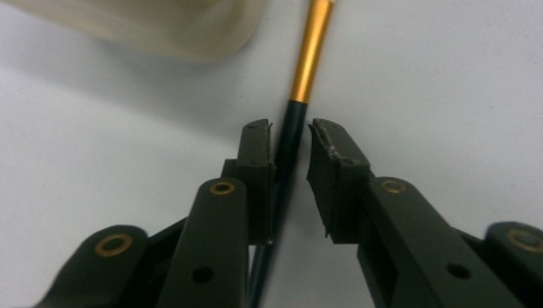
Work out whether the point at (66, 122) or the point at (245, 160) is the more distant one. point at (66, 122)
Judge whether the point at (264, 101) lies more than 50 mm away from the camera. Yes.
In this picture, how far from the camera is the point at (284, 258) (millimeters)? 116
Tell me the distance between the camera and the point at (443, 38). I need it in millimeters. 101
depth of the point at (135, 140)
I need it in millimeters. 119
